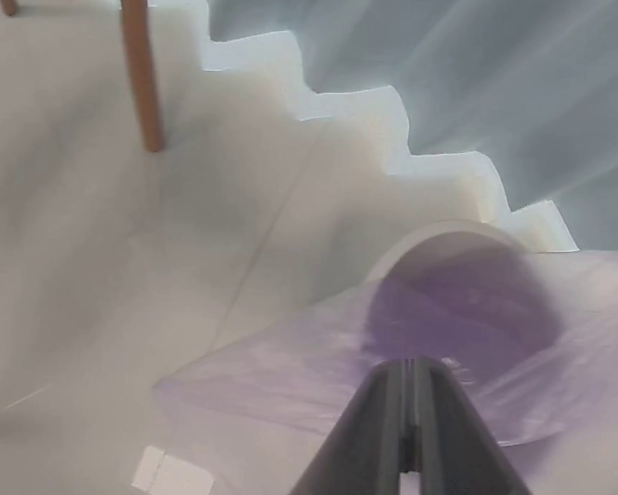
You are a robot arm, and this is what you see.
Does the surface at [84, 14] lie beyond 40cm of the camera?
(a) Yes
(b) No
a
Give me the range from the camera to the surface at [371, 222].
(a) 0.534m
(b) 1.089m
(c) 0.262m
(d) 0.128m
a
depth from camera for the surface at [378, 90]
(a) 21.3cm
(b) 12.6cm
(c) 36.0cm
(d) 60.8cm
d
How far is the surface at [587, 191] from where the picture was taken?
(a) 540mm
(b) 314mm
a
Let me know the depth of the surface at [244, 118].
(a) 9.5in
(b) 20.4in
b
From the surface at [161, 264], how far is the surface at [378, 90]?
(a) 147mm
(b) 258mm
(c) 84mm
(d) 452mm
d
